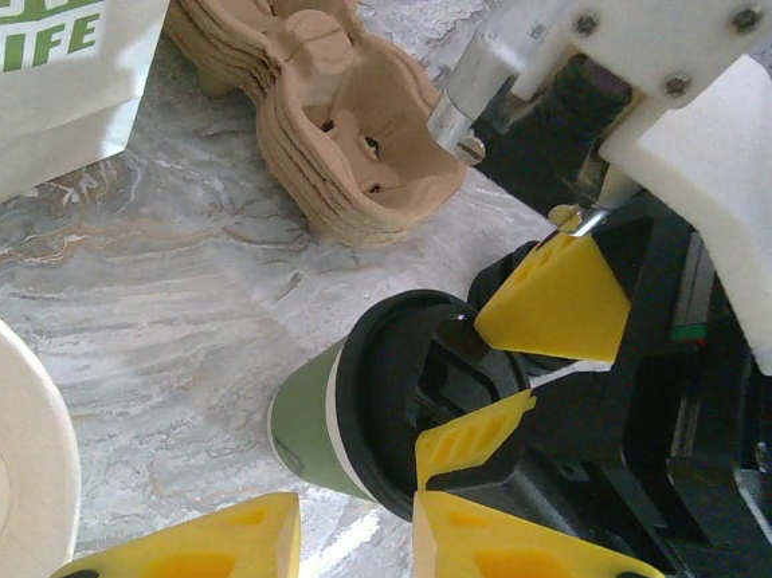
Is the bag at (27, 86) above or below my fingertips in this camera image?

In the camera image, the bag at (27, 86) is above the fingertips.

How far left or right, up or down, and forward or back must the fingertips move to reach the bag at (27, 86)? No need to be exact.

It's 12 centimetres left, 7 centimetres up and 13 centimetres forward.

